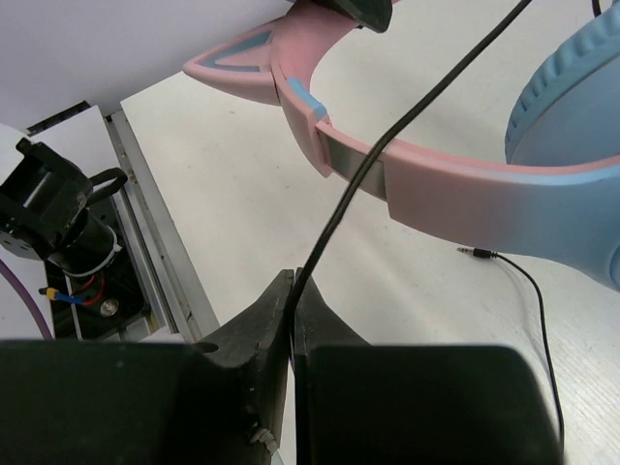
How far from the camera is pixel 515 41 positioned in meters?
0.501

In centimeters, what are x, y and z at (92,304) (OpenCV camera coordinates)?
(-22.4, 6.8, 38.6)

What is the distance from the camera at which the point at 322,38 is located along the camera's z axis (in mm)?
164

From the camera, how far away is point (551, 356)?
295 mm

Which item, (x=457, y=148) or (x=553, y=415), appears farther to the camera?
(x=457, y=148)

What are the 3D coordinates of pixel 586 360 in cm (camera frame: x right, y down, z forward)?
(21.3, 9.4, 28.9)

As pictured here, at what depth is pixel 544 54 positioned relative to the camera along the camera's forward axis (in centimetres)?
47.6

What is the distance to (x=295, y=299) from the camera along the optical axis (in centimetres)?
11.1

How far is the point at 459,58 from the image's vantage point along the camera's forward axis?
50.2 cm

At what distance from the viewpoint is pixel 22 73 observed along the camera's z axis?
528 mm

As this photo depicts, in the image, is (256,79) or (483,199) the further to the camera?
(256,79)

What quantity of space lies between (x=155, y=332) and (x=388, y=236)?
0.247 metres

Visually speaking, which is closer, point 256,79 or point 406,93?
point 256,79

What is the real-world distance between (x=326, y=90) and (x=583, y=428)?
45.3 cm

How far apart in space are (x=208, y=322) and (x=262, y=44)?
0.910ft

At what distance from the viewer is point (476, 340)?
312 millimetres

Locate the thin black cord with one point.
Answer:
[420, 106]

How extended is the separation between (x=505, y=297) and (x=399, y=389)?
336mm
